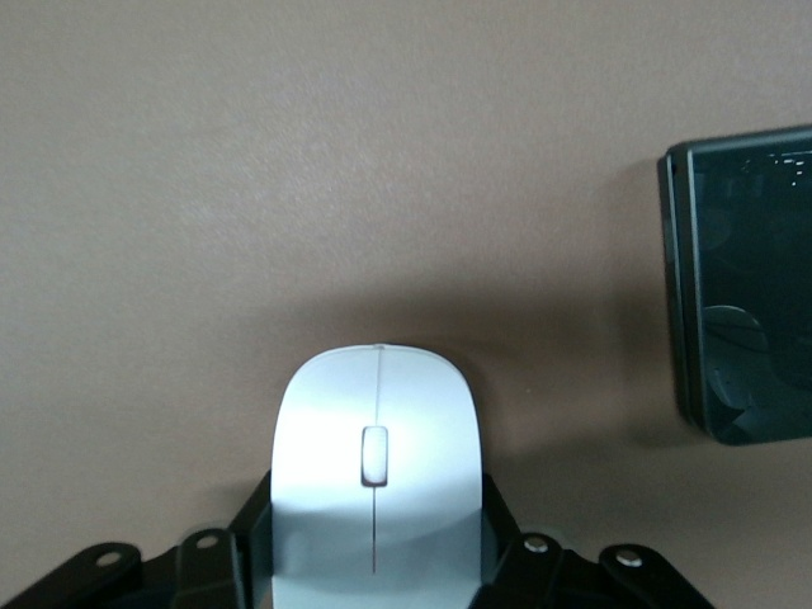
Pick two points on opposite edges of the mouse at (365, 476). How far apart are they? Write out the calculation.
Actual size ≈ 5.8 cm
Endpoints: (270, 476), (481, 476)
Apparent size = 481 - 270 = 211 px
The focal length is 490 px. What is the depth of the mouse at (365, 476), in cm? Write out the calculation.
Distance = focal length × actual size / apparent size = 490 × 5.8 / 211 = 13.5 cm
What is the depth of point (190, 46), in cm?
13.8
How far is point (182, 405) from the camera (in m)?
0.151
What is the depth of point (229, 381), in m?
0.150
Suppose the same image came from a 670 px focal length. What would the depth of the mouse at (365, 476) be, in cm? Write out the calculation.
Distance = focal length × actual size / apparent size = 670 × 5.8 / 211 = 18.4 cm
